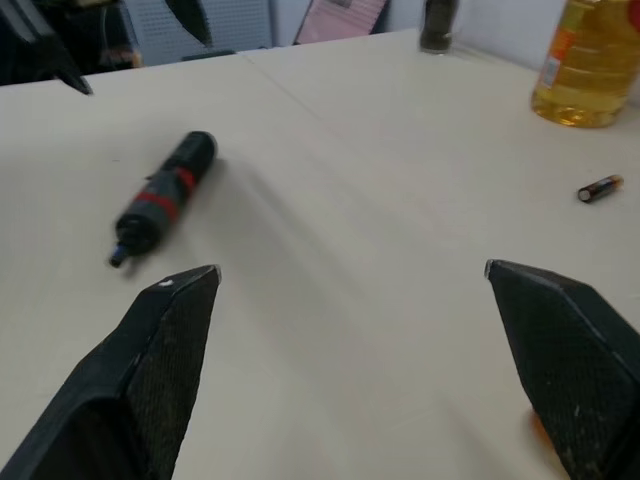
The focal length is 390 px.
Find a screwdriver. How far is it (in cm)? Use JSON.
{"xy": [156, 207], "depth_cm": 30.2}
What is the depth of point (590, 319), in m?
0.07
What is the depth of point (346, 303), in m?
0.26
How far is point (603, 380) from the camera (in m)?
0.06
